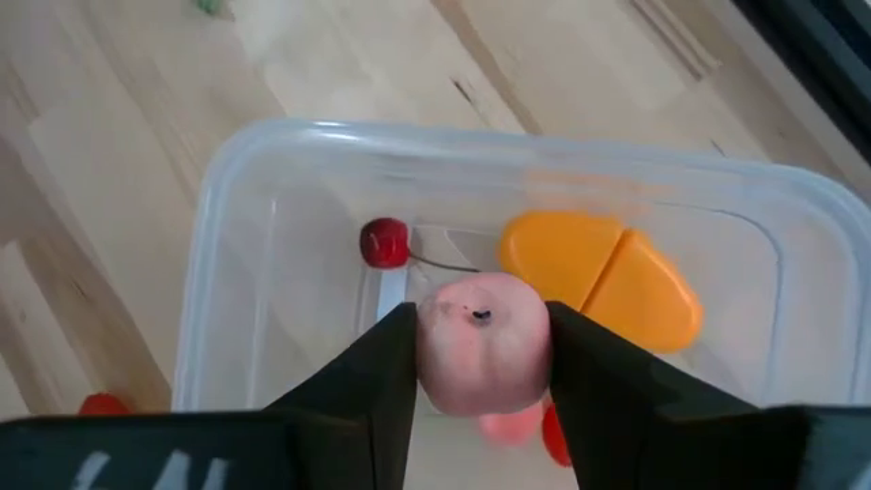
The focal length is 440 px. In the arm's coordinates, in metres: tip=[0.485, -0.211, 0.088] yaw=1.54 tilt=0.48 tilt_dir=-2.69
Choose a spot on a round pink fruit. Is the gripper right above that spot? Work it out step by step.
Round pink fruit: pixel (485, 357)
Going straight down, the gripper lands at: (486, 321)
Offset right in the image ≈ 0.002 m
Offset up in the image ≈ -0.005 m
Image right, in the arm's axes = (cos(yaw), sin(yaw)) = (cos(1.54), sin(1.54)) = (0.031, 1.000)
Image up, in the arm's axes = (-sin(yaw), cos(yaw)) = (-1.000, 0.031)
Move = offset right · image right + offset up · image up = 0.002 · (0.031, 1.000) + (-0.005) · (-1.000, 0.031) = (0.005, 0.002) m
Goal = tip + move = (0.485, -0.211) + (0.005, 0.002) = (0.490, -0.209) m
Distance to move = √(0.005² + 0.002²) = 0.005 m
Lined up (within 0.02 m)? 0.005 < 0.02, so yes
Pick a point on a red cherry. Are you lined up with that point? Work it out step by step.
Red cherry: pixel (385, 244)
Going straight down, the gripper lands at: (486, 321)
Offset right in the image ≈ -0.055 m
Offset up in the image ≈ 0.024 m
Image right, in the arm's axes = (cos(yaw), sin(yaw)) = (cos(1.54), sin(1.54)) = (0.031, 1.000)
Image up, in the arm's axes = (-sin(yaw), cos(yaw)) = (-1.000, 0.031)
Move = offset right · image right + offset up · image up = -0.055 · (0.031, 1.000) + 0.024 · (-1.000, 0.031) = (-0.026, -0.054) m
Goal = tip + move = (0.485, -0.211) + (-0.026, -0.054) = (0.459, -0.265) m
Distance to move = √((-0.026)² + (-0.054)²) = 0.060 m
Lined up (within 0.02 m)? 0.060 ≥ 0.02, so no
